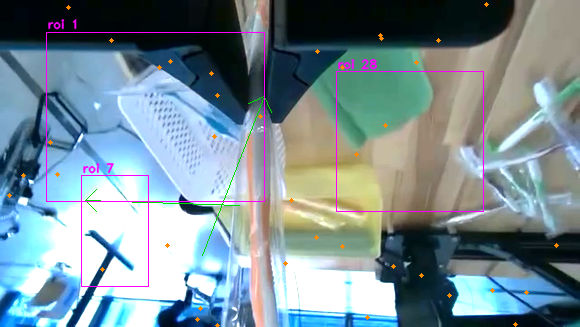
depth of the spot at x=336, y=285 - 2.78 meters
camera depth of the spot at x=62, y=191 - 2.18 meters
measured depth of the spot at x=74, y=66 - 1.38 meters
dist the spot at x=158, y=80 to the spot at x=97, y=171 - 2.03 meters
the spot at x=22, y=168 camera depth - 1.40 meters
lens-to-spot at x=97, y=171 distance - 1.95 meters
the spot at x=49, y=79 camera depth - 1.45 meters
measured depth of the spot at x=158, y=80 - 0.28 meters
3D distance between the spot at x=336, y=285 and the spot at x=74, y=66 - 2.60 meters
